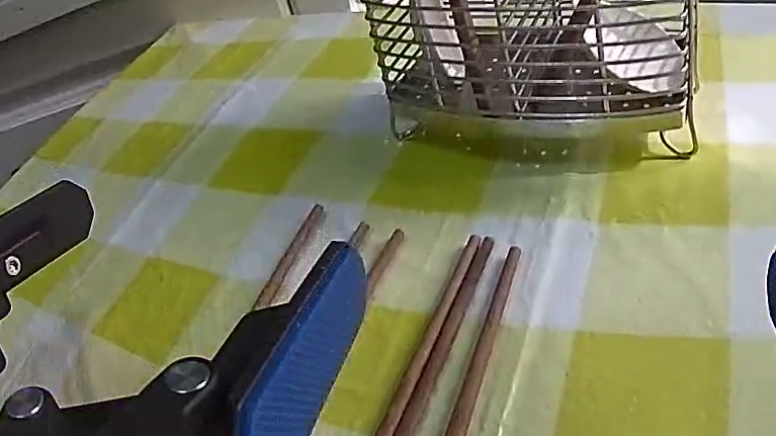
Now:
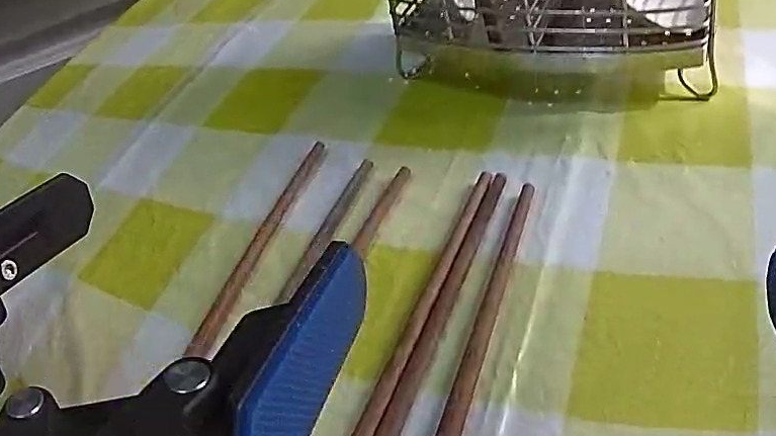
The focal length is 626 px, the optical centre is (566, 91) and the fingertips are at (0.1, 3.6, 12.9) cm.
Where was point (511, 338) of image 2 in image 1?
[497, 396]
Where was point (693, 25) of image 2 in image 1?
[672, 89]
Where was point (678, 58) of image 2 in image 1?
[659, 121]
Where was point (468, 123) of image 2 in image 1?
[459, 186]
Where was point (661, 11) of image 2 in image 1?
[641, 77]
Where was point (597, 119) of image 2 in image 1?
[581, 180]
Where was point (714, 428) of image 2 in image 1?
out of view
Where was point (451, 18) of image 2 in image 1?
[441, 86]
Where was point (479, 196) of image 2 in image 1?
[468, 259]
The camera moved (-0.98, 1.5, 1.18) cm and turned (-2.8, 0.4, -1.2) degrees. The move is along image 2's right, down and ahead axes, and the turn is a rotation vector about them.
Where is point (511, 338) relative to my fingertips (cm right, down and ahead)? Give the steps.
Same point in image 1: (497, 396)
Lens distortion: too large to triangulate
Estimated depth ≈ 19.1 cm
Right of the camera ≈ -1.8 cm
Down from the camera ≈ 8.0 cm
From the fingertips = (right, down, depth) − fingertips = (-1.8, 8.0, 19.1) − (0.1, 3.6, 12.9) = (-1.9, 4.4, 6.2) cm
Is that point where the fingertips would close? no
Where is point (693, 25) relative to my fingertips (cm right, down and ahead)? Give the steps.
Same point in image 1: (672, 89)
Lens distortion: small
Corrected for the turn = (672, 89) rotated by (2.8, -0.4, 1.2) degrees = (668, 61)
Shift in y = 61 − 25 = 36 px
Pixels from centre = 61 − 91 = -30 px
Depth = (focal length × move down − pixels from centre × move ahead) / shift = (626 × 1.5 − (-30) × 1.18) / 36 = (939 − (-35.4)) / 36 = 974.4 / 36 = 27.1 cm
Right of the camera = (x − centre x) × depth / focal length = (693 − 566) × 27.1 / 626 = 5.5 cm
Down from the camera = (y − centre y) × depth / focal length = (25 − 91) × 27.1 / 626 = -2.9 cm
From the fingertips = (right, down, depth) − fingertips = (5.5, -2.9, 27.1) − (0.1, 3.6, 12.9) = (5.4, -6.5, 14.2) cm
Is that point where the fingertips would close? no
